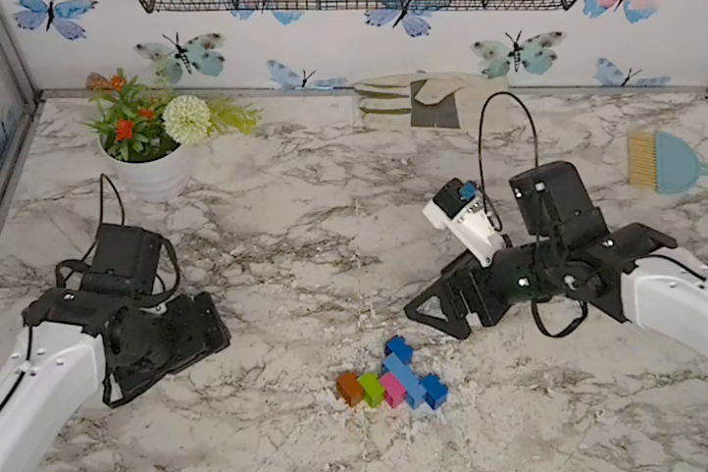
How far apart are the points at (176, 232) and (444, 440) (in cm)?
46.8
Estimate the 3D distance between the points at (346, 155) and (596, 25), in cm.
44.8
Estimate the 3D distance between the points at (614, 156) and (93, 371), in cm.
86.1
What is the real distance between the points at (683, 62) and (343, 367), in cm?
76.3
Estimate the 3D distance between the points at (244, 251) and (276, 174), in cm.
14.3
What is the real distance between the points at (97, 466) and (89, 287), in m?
0.303
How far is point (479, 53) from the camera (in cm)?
121.8
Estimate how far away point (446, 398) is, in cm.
90.1
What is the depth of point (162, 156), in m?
1.010
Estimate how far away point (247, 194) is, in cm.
110.7
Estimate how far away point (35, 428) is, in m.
0.507
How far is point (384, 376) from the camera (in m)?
0.897
